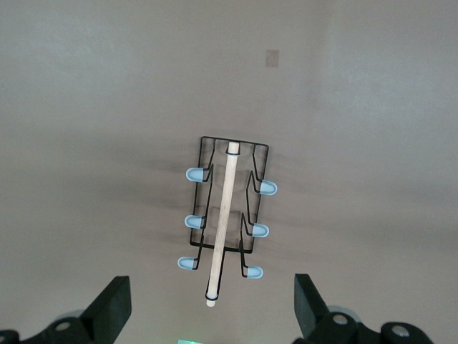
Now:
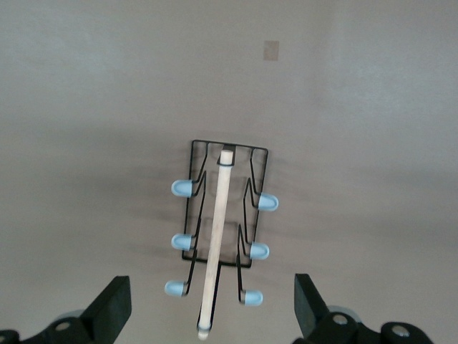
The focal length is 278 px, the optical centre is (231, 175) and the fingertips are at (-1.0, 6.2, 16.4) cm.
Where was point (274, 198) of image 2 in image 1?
[273, 184]
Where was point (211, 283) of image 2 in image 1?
[218, 257]
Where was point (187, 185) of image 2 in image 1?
[199, 172]
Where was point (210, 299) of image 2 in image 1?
[217, 271]
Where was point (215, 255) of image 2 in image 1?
[222, 231]
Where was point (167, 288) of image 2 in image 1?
[179, 262]
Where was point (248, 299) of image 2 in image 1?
[250, 274]
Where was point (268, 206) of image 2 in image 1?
[268, 191]
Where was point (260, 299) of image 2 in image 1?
[261, 274]
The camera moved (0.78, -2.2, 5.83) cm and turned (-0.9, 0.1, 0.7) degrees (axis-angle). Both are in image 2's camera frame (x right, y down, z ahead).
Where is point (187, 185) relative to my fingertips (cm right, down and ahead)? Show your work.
In image 1: (199, 172)
Lens distortion: small
Without the rotation = (199, 172) rotated by (0.9, -0.1, -0.7) degrees = (198, 168)
Disparity in y = 168 − 185 = -17 px
Pixels from centre = 168 − 175 = -7 px
Depth = (focal length × move down − pixels from centre × move ahead) / disparity = (278 × (-2.2) − (-7) × 5.83) / (-17) = (-611.6 − (-40.81)) / (-17) = -570.79 / (-17) = 33.6 cm
Right of the camera = (x − centre x) × depth / focal length = (187 − 231) × 33.6 / 278 = -5.3 cm
Down from the camera = (y − centre y) × depth / focal length = (185 − 175) × 33.6 / 278 = 1.2 cm
From the fingertips = (right, down, depth) − fingertips = (-5.3, 1.2, 33.6) − (-1.0, 6.2, 16.4) = (-4.3, -5.0, 17.2) cm
If I closed now, would that point be between the fingertips? no
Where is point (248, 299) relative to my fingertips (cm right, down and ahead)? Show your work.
In image 1: (250, 274)
Lens distortion: small
Without the rotation = (250, 274) rotated by (0.9, -0.1, -0.7) degrees = (251, 269)
Disparity in y = 269 − 299 = -30 px
Pixels from centre = 269 − 175 = 94 px
Depth = (focal length × move down − pixels from centre × move ahead) / disparity = (278 × (-2.2) − 94 × 5.83) / (-30) = (-611.6 − 548.02) / (-30) = -1159.62 / (-30) = 38.7 cm
Right of the camera ≈ 2.4 cm
Down from the camera ≈ 17.5 cm
From the fingertips = (right, down, depth) − fingertips = (2.4, 17.5, 38.7) − (-1.0, 6.2, 16.4) = (3.4, 11.3, 22.3) cm
If I closed now, would that point be between the fingertips? no
